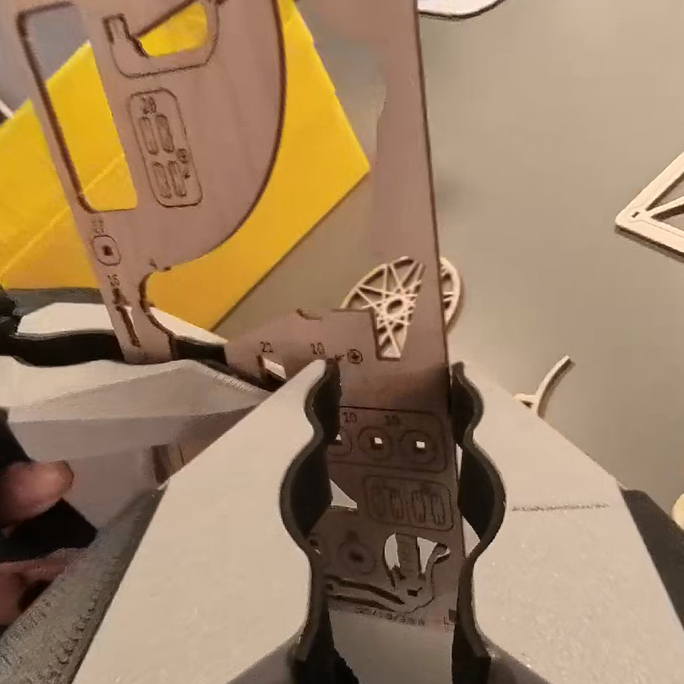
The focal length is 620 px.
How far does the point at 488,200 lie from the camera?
1.020 feet

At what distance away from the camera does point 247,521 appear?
8.8cm

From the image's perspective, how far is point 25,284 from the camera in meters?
0.305

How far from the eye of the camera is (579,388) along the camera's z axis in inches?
8.68

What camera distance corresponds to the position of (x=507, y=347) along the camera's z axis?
250 millimetres

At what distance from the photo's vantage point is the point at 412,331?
13.4cm

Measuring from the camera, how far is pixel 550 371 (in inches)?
8.97

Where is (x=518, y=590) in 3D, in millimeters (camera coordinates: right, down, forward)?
(23, 32, 73)

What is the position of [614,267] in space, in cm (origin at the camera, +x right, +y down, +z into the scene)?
(11.1, -2.8, 24.5)

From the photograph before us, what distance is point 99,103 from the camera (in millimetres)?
474

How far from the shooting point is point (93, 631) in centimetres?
7.2
